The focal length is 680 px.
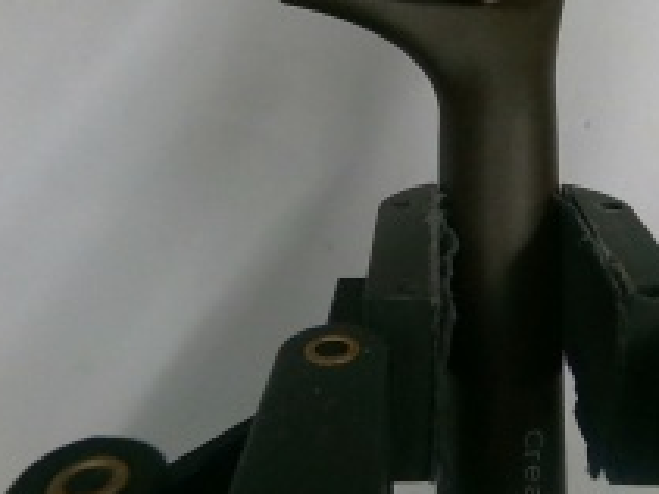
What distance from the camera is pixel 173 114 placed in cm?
17.1

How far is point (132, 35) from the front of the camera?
17.6 centimetres

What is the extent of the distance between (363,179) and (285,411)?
10.7 centimetres

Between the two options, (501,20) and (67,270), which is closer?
(501,20)

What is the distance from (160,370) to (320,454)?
106mm

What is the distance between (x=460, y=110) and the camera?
0.084m

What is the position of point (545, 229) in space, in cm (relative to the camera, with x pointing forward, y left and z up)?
(8.2, -2.7, 0.2)

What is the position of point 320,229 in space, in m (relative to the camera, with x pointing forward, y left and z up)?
(0.162, 0.002, 0.004)

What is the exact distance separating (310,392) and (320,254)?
97mm

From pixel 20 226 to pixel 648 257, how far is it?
0.460 ft

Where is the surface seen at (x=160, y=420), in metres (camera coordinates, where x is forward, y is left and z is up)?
(0.155, 0.035, -0.037)

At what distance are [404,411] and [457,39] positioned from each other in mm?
46

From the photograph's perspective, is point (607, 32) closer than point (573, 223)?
No

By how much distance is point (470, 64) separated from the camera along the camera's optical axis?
0.274 ft

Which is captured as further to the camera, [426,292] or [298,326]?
[298,326]

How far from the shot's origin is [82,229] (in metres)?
0.165

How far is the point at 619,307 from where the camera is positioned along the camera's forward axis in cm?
6.9

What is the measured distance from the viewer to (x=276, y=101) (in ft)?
0.558

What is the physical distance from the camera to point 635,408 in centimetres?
7.0

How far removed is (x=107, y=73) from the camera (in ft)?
0.571
